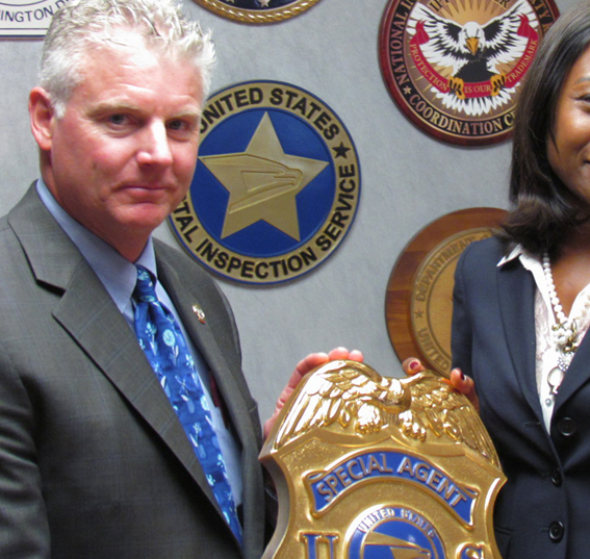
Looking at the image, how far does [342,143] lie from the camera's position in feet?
8.67

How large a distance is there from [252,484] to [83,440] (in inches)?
10.8

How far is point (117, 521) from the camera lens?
1132 millimetres

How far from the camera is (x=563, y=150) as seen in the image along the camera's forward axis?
1.39 metres

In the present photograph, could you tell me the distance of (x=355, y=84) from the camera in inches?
105

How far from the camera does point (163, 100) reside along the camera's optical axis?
1.20m

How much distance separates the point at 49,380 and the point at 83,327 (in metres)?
0.09

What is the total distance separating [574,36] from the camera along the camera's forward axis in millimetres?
1373

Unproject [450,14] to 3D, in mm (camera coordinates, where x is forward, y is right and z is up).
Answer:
(2682, 447, 765)

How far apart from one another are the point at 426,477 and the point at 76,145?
2.06ft

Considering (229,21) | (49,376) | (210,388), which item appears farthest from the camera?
(229,21)

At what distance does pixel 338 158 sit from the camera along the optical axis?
8.67 ft

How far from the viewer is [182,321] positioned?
1.43 m

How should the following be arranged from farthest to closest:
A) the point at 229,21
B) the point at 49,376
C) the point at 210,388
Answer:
the point at 229,21
the point at 210,388
the point at 49,376

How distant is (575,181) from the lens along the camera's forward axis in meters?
1.39

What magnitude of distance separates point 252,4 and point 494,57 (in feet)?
2.34

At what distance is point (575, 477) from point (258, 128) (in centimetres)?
156

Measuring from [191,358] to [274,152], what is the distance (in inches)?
53.1

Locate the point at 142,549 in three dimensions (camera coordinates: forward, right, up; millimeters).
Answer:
(1145, -182, -322)

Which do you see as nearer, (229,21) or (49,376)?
(49,376)

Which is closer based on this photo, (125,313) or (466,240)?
(125,313)

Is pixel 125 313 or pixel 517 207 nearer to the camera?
pixel 125 313

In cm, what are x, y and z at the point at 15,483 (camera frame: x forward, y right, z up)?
(106, -31, -22)
